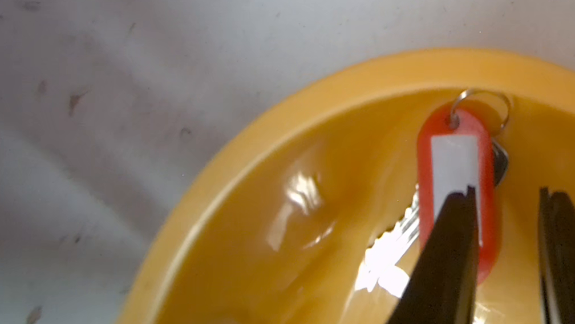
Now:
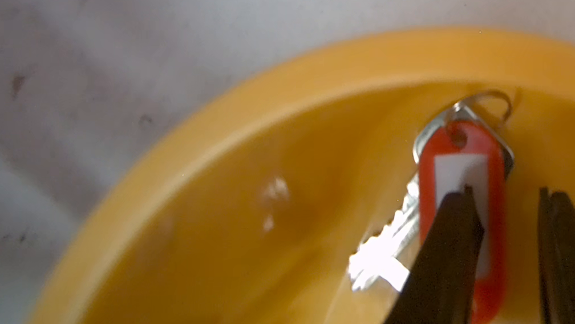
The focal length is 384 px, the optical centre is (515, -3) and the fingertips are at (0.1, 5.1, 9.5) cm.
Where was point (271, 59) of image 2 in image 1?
[296, 76]
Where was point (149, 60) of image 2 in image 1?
[189, 79]
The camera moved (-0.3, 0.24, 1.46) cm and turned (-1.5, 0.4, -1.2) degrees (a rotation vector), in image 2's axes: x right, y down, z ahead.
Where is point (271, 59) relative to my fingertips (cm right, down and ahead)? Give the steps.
In image 1: (296, 76)
Lens distortion: small
With the camera's turn undone = (296, 76) rotated by (1.5, -0.4, 1.2) degrees = (292, 61)
Parallax in x = 292 - 271 = 21 px
Pixels from centre = 292 - 515 = -223 px
Depth = (focal length * move right - pixels from centre * move ahead) / parallax = (384 * (-0.3) - (-223) * 1.46) / 21 = (-115.2 - (-325.58)) / 21 = 210.38 / 21 = 10.0 cm
Right of the camera = (x - centre x) * depth / focal length = (271 - 515) * 10.0 / 384 = -6.4 cm
Down from the camera = (y - centre y) * depth / focal length = (59 - (-3)) * 10.0 / 384 = 1.6 cm
Offset = (right, down, depth) - fingertips = (-6.4, 1.6, 10.0) - (0.1, 5.1, 9.5) = (-6.5, -3.5, 0.5) cm
Between the fingers? no
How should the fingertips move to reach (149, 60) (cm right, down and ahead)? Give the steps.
In image 1: (189, 79)
Lens distortion: small
With the camera's turn undone = (189, 79) rotated by (1.5, -0.4, 1.2) degrees = (184, 62)
Parallax in x = 184 - 149 = 35 px
Pixels from centre = 184 - 515 = -331 px
Depth = (focal length * move right - pixels from centre * move ahead) / parallax = (384 * (-0.3) - (-331) * 1.46) / 35 = (-115.2 - (-483.26)) / 35 = 368.06 / 35 = 10.5 cm
Right of the camera = (x - centre x) * depth / focal length = (149 - 515) * 10.5 / 384 = -10.0 cm
Down from the camera = (y - centre y) * depth / focal length = (60 - (-3)) * 10.5 / 384 = 1.7 cm
Offset = (right, down, depth) - fingertips = (-10.0, 1.7, 10.5) - (0.1, 5.1, 9.5) = (-10.1, -3.4, 1.0) cm
Between the fingers? no
